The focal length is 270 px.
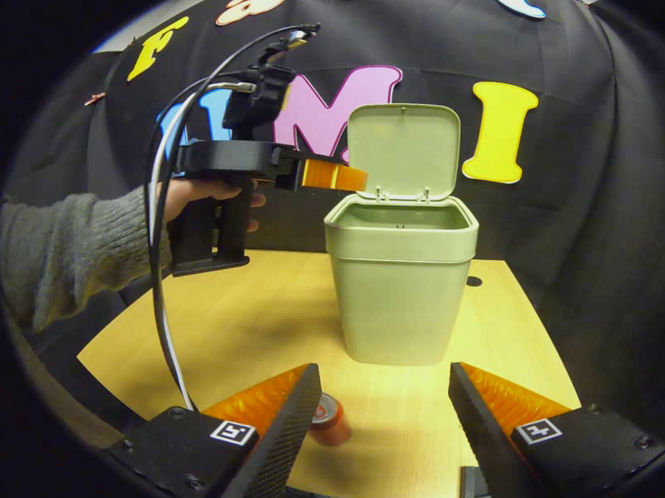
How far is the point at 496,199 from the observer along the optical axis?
0.57 m

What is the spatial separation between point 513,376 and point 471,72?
2.354 ft

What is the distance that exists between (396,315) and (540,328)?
359 mm

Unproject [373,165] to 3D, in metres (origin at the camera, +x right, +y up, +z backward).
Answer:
(0.070, 0.172, -0.451)

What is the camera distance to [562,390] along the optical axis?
0.24 meters

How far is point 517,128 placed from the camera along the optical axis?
0.44 meters

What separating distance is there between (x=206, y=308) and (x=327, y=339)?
1.150ft

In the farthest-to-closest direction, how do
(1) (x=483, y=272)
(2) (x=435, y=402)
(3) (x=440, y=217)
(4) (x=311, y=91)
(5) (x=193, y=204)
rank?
(1) (x=483, y=272), (4) (x=311, y=91), (3) (x=440, y=217), (2) (x=435, y=402), (5) (x=193, y=204)

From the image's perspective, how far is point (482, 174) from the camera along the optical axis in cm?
54.2

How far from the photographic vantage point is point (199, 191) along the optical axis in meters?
0.17

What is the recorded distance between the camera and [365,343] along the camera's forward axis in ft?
1.30

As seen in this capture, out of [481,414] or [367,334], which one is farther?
[367,334]

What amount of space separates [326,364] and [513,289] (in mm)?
506

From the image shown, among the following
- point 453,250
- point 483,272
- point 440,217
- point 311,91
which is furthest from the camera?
point 483,272

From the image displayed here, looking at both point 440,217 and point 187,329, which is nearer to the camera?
point 440,217

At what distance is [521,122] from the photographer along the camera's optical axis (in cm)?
42.6

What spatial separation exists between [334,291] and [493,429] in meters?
0.59

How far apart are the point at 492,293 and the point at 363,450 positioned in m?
0.51

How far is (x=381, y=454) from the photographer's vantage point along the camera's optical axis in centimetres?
24.1

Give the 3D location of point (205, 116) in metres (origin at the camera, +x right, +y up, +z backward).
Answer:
(-0.386, 0.426, -0.599)

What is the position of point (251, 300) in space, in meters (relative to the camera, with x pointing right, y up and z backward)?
(-0.211, -0.146, -0.645)

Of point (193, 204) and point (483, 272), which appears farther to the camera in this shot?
point (483, 272)

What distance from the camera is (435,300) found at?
1.052ft
